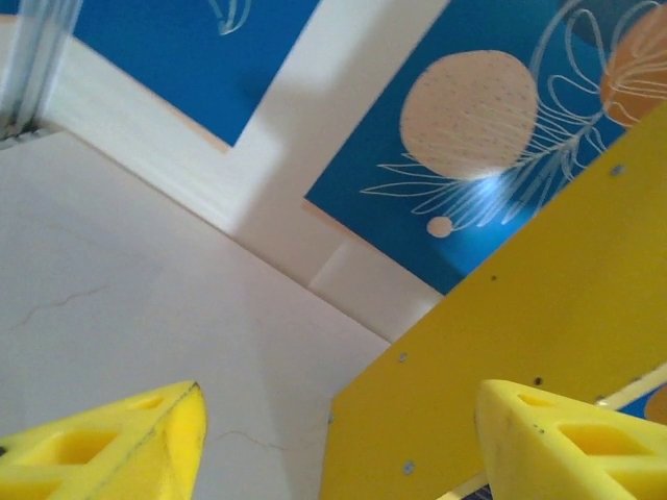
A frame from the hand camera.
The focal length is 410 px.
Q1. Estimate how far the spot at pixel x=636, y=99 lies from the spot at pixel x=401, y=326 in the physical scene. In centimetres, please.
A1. 45.6 cm

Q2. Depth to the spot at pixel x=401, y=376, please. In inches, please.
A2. 16.6 in

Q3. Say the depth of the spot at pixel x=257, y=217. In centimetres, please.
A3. 63.6 cm

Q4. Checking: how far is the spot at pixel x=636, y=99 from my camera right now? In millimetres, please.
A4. 500 mm

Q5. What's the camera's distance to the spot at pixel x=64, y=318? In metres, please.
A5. 0.396 m

